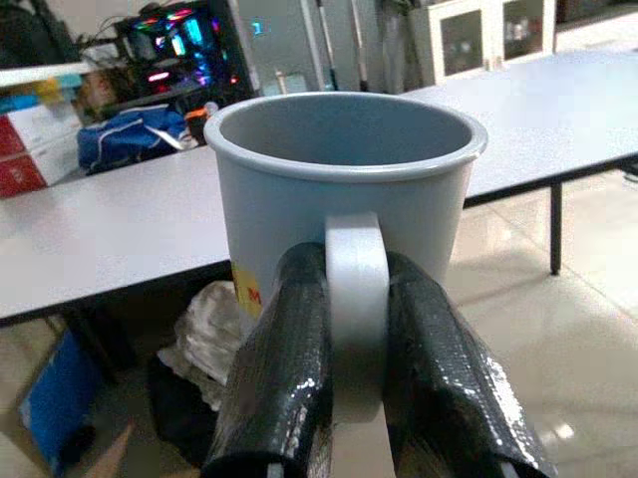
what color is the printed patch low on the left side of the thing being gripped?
yellow with red marking

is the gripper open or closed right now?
It's closed on the mug's handle.

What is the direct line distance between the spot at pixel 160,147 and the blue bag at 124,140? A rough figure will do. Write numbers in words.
ninety-two millimetres

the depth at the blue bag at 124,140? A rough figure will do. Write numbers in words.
one thousand sixty-nine millimetres

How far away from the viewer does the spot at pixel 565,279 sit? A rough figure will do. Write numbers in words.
one thousand two hundred fifty-five millimetres

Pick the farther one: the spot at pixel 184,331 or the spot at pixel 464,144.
the spot at pixel 184,331

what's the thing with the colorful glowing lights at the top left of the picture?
It looks like a desktop computer with RGB lighting.

